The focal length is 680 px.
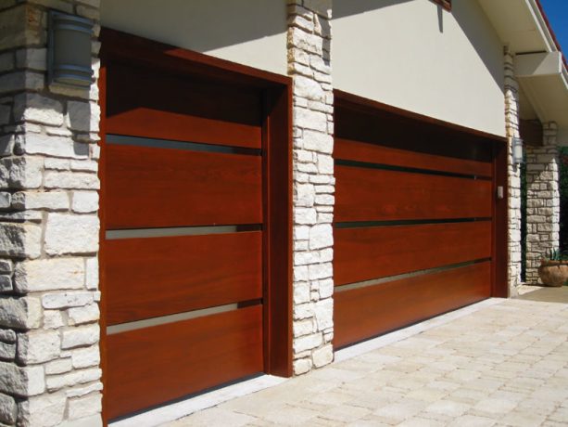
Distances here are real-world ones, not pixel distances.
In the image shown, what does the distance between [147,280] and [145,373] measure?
2.16ft

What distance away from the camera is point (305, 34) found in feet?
19.7

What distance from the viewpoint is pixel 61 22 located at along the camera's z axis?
371 cm

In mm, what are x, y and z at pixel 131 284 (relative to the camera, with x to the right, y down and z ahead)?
(-1054, 489, 4691)

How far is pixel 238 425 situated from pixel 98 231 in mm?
1586

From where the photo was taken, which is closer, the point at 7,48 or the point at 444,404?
the point at 7,48

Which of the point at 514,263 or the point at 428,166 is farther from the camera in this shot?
the point at 514,263

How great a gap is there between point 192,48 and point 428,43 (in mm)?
4540

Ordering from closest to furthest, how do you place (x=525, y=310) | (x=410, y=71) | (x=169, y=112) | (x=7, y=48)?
1. (x=7, y=48)
2. (x=169, y=112)
3. (x=410, y=71)
4. (x=525, y=310)

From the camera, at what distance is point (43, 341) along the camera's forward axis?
368 cm

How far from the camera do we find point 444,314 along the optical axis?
9.27m

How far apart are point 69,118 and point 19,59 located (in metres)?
0.40

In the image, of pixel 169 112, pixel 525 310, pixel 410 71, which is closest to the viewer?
pixel 169 112

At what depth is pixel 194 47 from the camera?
4.91m

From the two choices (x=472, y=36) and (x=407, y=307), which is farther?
(x=472, y=36)

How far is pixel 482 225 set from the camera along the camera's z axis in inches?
412

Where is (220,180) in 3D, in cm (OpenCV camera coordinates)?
(-51, -26, 545)

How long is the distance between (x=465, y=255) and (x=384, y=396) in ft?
16.6

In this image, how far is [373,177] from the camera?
7555 millimetres

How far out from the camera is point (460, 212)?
382 inches

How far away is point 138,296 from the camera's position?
475 centimetres

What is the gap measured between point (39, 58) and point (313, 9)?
3.05 m

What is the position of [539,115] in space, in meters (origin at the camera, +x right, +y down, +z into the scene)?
(4.95, -1.89, 13.16)
